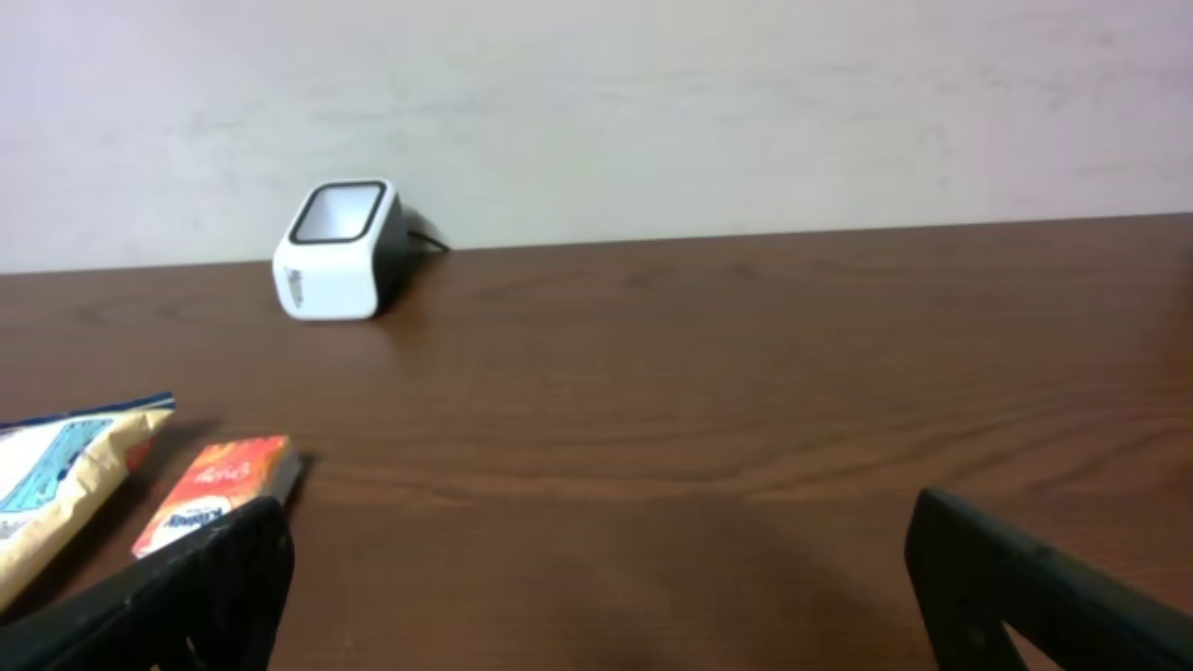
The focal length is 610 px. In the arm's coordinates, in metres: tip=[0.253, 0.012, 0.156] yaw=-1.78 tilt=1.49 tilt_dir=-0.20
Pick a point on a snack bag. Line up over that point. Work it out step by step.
Snack bag: pixel (56, 474)
Spot straight below the gripper: below the image
Gap right in the image ≈ -0.291 m
Gap up in the image ≈ 0.169 m
Image right, in the arm's axes = (cos(yaw), sin(yaw)) = (cos(-1.78), sin(-1.78)) = (-0.208, -0.978)
Image up, in the arm's axes = (-sin(yaw), cos(yaw)) = (0.978, -0.208)
Move = gap right × image right + gap up × image up = -0.291 × (-0.208, -0.978) + 0.169 × (0.978, -0.208) = (0.226, 0.249) m
Goal = tip + move = (0.253, 0.012) + (0.226, 0.249) = (0.479, 0.261) m
Distance to move = √(0.226² + 0.249²) = 0.336 m
Already lined up (within 0.02 m)? 0.336 ≥ 0.02, so no
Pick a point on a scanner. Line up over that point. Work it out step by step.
Scanner: pixel (334, 250)
Spot straight below the gripper: below the image
Gap right in the image ≈ -0.215 m
Gap up in the image ≈ 0.384 m
Image right, in the arm's axes = (cos(yaw), sin(yaw)) = (cos(-1.78), sin(-1.78)) = (-0.208, -0.978)
Image up, in the arm's axes = (-sin(yaw), cos(yaw)) = (0.978, -0.208)
Move = gap right × image right + gap up × image up = -0.215 × (-0.208, -0.978) + 0.384 × (0.978, -0.208) = (0.420, 0.130) m
Goal = tip + move = (0.253, 0.012) + (0.420, 0.130) = (0.673, 0.142) m
Distance to move = √(0.420² + 0.130²) = 0.440 m
Already lined up (within 0.02 m)? 0.440 ≥ 0.02, so no
